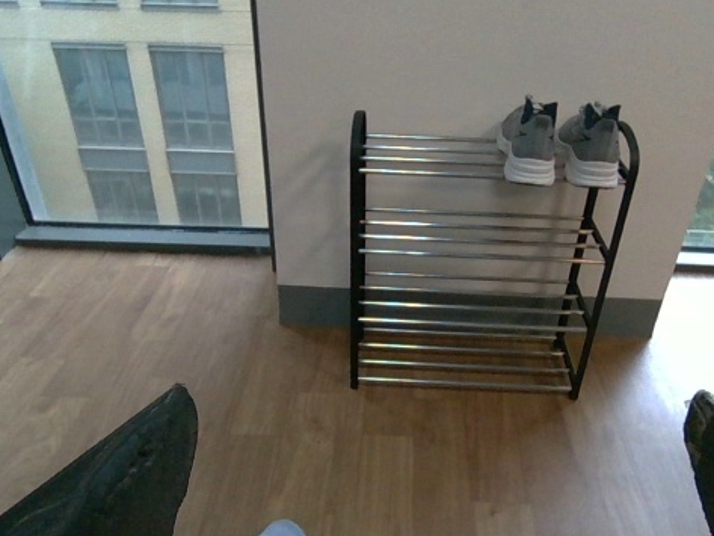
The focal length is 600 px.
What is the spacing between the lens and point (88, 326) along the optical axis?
1433 mm

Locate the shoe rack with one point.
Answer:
(465,254)

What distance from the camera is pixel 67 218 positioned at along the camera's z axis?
182.3 cm

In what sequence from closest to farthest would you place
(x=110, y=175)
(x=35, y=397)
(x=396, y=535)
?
1. (x=396, y=535)
2. (x=35, y=397)
3. (x=110, y=175)

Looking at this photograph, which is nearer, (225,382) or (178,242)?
(225,382)

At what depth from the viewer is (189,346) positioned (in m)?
1.35

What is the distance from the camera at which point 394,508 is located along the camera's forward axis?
0.95 metres

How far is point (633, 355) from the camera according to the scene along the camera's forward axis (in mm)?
1271

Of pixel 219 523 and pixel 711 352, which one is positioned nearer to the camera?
pixel 219 523

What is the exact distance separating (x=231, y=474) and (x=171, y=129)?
0.99 m

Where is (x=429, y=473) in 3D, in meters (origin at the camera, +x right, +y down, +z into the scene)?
(0.124, 0.350, 1.014)

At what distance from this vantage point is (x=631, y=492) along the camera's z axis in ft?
3.17

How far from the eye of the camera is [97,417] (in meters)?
1.17

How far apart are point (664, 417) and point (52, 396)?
120.1cm

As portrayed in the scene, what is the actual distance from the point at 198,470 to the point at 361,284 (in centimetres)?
42.9

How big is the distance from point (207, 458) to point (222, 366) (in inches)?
10.13

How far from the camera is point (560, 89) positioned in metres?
1.00

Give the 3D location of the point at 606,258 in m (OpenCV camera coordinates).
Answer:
(0.433, -0.016, 1.029)
